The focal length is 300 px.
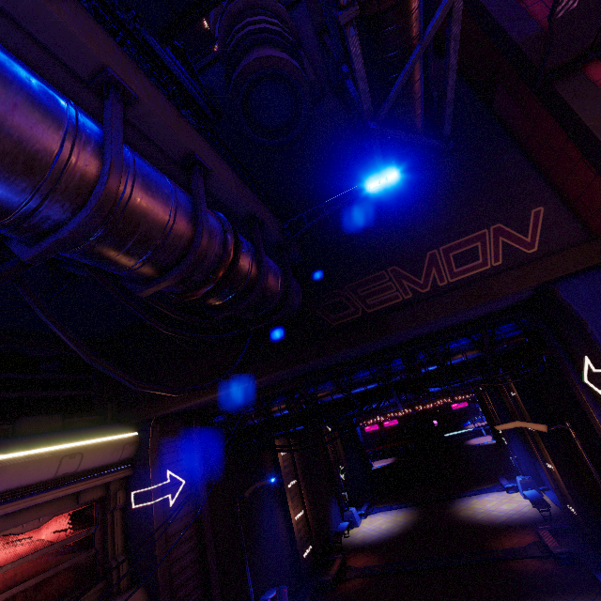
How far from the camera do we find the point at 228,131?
1328cm

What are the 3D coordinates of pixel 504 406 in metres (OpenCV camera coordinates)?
(14.09, 7.29, 20.73)

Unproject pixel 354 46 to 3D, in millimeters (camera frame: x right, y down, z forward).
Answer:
(1025, -4824, 5707)

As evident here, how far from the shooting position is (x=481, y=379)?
11258 millimetres

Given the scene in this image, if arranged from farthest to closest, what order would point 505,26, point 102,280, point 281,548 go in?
point 281,548 → point 505,26 → point 102,280

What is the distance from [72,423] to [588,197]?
15.0 meters

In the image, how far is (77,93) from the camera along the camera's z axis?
12.6ft

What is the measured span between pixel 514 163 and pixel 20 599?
16.5m

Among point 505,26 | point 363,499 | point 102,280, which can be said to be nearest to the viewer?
point 102,280

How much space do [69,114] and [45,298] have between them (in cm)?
707

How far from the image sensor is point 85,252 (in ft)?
12.6

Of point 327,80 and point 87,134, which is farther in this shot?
point 327,80

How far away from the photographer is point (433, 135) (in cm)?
909

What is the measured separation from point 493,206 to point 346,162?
15.3 feet

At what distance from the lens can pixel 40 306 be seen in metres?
3.98

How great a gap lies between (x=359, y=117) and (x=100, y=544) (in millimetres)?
15553

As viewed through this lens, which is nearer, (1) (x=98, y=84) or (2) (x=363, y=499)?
(1) (x=98, y=84)

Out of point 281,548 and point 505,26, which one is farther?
point 281,548

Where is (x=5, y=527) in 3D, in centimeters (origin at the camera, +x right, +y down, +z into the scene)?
(-731, 562, 744)

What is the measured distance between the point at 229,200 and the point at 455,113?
25.1 feet

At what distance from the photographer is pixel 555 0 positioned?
15.0 feet

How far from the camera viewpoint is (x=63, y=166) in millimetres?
3080

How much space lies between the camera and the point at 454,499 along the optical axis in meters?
21.2
